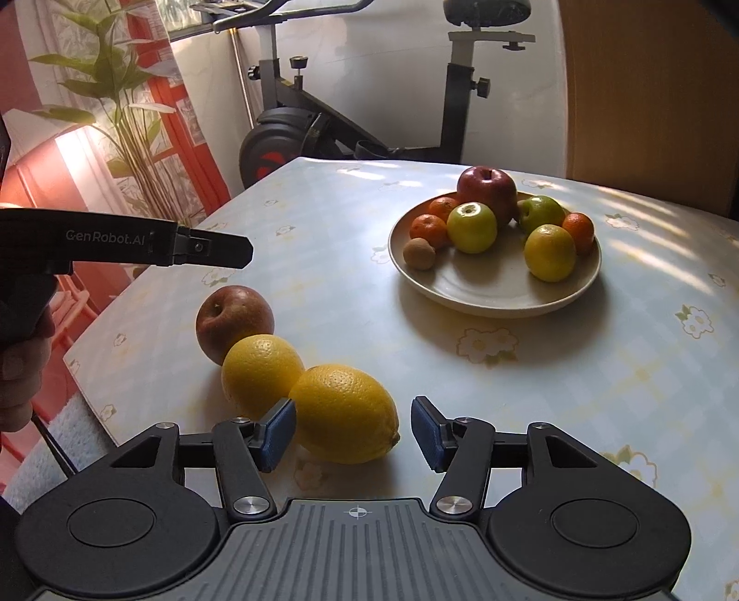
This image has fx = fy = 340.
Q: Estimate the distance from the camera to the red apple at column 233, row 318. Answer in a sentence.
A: Measured from the camera, the red apple at column 233, row 318 is 238 millimeters away.
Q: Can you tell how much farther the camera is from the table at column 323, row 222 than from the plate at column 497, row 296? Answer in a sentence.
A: The depth gap between the plate at column 497, row 296 and the farther table at column 323, row 222 is 159 millimeters.
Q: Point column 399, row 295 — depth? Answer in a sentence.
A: Judging by eye, point column 399, row 295 is 295 millimeters from the camera.
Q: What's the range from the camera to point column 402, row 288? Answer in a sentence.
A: The camera is separated from point column 402, row 288 by 302 millimeters.
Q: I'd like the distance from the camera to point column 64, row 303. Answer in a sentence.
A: Judging by eye, point column 64, row 303 is 572 millimeters from the camera.
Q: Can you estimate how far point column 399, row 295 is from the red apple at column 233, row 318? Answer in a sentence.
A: The direct distance between the red apple at column 233, row 318 and point column 399, row 295 works out to 140 millimeters.
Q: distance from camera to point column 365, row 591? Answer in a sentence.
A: The distance from the camera to point column 365, row 591 is 38 millimeters.
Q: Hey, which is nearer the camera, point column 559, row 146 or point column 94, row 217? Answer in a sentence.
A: Of point column 559, row 146 and point column 94, row 217, the camera is closer to point column 94, row 217.
